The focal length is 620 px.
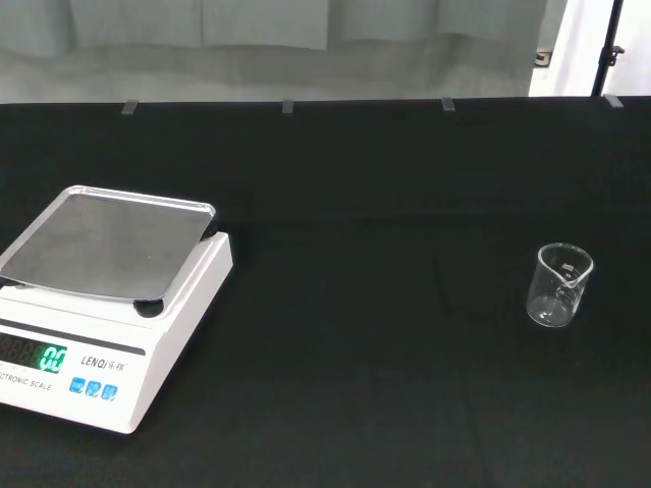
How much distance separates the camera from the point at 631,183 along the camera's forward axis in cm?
86.2

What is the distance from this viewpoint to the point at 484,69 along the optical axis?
1.198m

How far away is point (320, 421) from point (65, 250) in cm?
31.6

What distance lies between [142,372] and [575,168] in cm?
65.4

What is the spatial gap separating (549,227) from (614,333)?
17.8cm

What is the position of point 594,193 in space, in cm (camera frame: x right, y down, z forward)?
(36.4, -6.9, 84.8)

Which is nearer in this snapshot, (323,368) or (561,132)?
(323,368)

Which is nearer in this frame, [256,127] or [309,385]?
[309,385]

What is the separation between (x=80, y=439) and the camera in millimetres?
562

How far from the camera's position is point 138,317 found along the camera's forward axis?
0.589m

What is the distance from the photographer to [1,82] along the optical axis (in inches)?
48.53

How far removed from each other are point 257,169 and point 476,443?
498 millimetres

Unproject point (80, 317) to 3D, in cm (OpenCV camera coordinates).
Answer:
(-22.9, 6.9, 59.0)

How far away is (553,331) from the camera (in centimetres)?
65.8

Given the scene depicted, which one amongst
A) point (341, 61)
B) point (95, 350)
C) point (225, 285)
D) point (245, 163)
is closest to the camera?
point (95, 350)

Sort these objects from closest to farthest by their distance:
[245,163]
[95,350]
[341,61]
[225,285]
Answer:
[95,350], [225,285], [245,163], [341,61]

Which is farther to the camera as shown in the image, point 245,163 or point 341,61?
point 341,61

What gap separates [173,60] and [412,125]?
506 millimetres

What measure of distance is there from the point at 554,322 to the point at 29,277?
53.4 cm

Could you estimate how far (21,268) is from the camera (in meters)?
0.625

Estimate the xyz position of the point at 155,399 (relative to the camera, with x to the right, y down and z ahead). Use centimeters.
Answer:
(-16.1, 14.8, 59.3)

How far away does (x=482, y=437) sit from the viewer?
0.563 metres

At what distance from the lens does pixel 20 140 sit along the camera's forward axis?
3.132 feet
